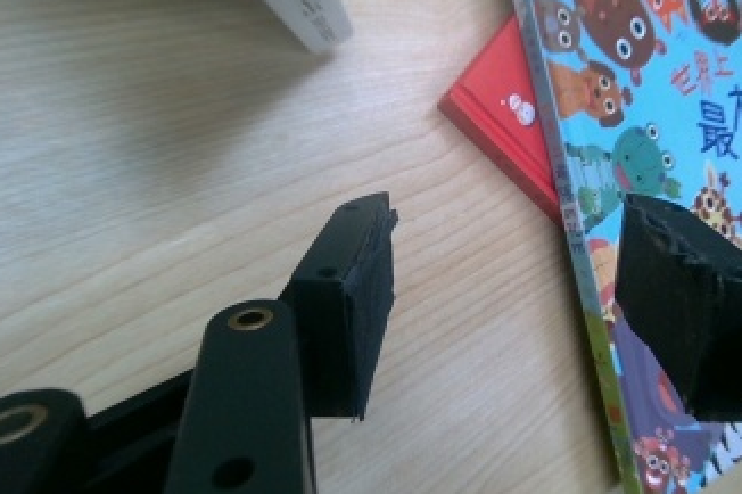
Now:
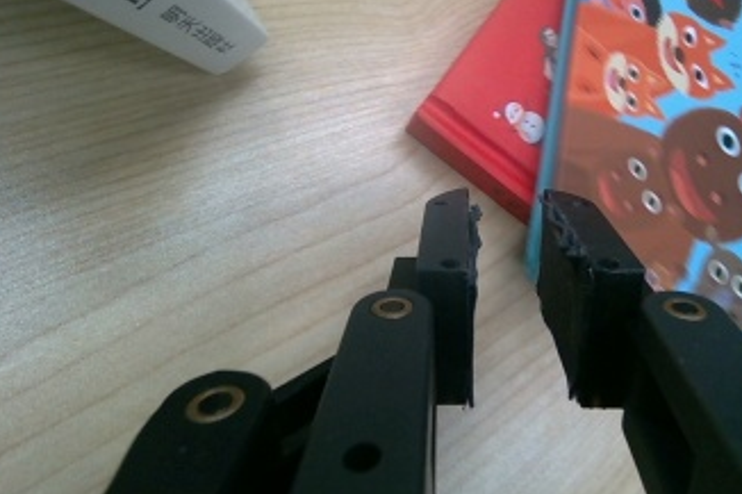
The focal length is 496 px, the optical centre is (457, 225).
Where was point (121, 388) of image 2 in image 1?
[248, 263]
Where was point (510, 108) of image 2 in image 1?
[512, 98]
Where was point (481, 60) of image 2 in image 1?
[495, 61]
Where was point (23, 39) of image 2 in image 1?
[187, 18]
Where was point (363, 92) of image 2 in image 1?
[409, 75]
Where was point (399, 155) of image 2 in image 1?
[431, 124]
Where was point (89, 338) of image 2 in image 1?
[229, 228]
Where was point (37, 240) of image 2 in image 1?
[196, 159]
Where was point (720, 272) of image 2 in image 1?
hidden
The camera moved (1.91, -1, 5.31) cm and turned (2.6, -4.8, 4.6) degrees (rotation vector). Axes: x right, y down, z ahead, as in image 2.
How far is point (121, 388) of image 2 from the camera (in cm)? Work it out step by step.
Match in image 1: (248, 263)
Lens distortion: small
Without the rotation = (248, 263) rotated by (-2.6, 4.8, -4.6) degrees = (299, 299)
Parallax in x = 299 - 121 = 178 px
Pixels from centre = 299 - 457 = -158 px
Depth = (focal length · move right - pixels from centre · move ahead) / parallax = (496 · 1.91 - (-158) · 5.31) / 178 = (947.36 - (-838.98)) / 178 = 1786.34 / 178 = 10.0 cm
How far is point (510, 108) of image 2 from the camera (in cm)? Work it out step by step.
Match in image 1: (512, 98)
Lens distortion: small
Without the rotation = (512, 98) rotated by (-2.6, 4.8, -4.6) degrees = (544, 115)
Parallax in x = 544 - 510 = 34 px
Pixels from centre = 544 - 457 = 87 px
Depth = (focal length · move right - pixels from centre · move ahead) / parallax = (496 · 1.91 - 87 · 5.31) / 34 = (947.36 - 461.97) / 34 = 485.39 / 34 = 14.3 cm
